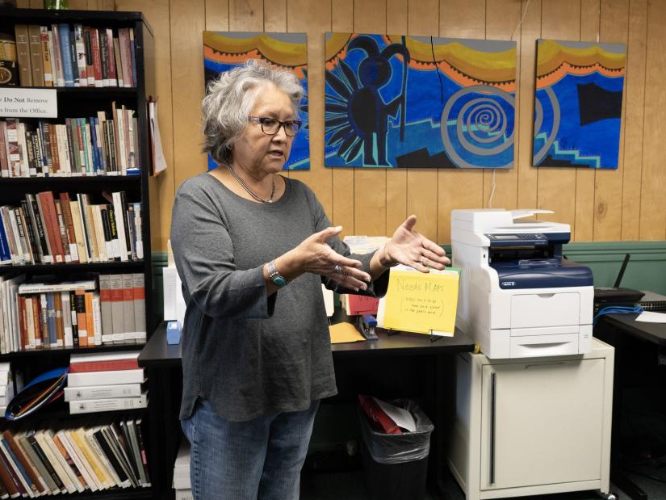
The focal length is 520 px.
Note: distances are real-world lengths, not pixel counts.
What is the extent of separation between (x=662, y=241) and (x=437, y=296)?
1550 mm

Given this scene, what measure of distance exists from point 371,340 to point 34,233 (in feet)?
4.71

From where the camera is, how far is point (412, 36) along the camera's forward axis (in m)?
2.49

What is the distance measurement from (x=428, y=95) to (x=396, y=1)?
1.54 ft

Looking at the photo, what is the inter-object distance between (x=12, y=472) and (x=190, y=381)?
4.74 ft

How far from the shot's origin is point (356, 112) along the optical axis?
2.49 meters

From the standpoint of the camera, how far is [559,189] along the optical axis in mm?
2705

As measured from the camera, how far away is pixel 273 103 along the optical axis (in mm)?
1285

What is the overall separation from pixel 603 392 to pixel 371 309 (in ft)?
3.41

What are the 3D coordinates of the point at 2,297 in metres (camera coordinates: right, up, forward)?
(-1.34, -0.19, 2.11)

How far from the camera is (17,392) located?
2.21m

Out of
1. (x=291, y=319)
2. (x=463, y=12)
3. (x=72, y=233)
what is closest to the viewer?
(x=291, y=319)

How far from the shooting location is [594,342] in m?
2.27

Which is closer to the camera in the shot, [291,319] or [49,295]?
[291,319]

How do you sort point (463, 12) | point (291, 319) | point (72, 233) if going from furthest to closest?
point (463, 12)
point (72, 233)
point (291, 319)

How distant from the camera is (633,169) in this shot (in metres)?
2.76

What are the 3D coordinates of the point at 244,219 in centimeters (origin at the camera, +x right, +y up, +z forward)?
(-21, 7, 123)

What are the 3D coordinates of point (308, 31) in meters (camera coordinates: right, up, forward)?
(-0.11, 1.03, 2.45)

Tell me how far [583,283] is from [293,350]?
4.47 feet

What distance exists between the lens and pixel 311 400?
4.37 feet

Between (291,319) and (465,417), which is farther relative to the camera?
(465,417)

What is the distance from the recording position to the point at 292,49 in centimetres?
241
